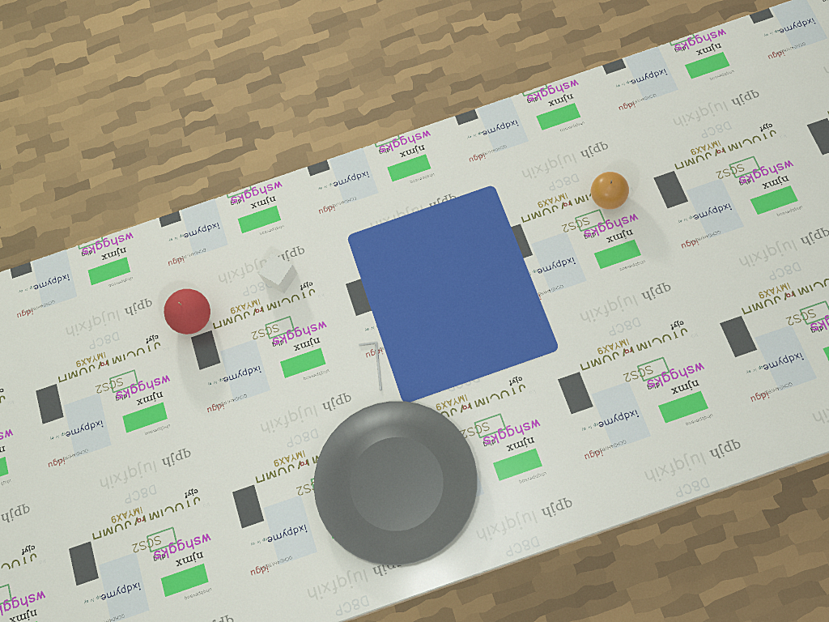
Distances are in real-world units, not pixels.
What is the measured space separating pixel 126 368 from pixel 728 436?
101.9cm

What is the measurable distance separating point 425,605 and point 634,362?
40.68 inches

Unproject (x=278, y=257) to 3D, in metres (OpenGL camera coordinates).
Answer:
(-0.236, 0.093, -1.855)

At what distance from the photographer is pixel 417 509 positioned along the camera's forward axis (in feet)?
5.675

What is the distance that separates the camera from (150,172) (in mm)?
2989

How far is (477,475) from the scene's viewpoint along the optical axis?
67.61 inches

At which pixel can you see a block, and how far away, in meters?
(278, 273), 1.845 meters

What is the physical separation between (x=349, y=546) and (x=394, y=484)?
0.404 feet

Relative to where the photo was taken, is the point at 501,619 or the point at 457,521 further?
the point at 501,619

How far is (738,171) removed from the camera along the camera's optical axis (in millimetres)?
1867

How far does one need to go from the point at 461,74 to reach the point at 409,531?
163.0 cm

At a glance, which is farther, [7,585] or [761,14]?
[761,14]

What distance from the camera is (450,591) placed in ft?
8.339

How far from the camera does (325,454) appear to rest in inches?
69.13

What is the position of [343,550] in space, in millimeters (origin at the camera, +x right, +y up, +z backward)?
(-114, -385, -1725)

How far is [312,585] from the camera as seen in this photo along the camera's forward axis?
5.616ft

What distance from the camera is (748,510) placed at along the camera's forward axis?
99.70 inches

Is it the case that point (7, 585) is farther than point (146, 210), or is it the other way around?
point (146, 210)

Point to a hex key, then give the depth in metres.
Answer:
(377, 360), 1.818 metres
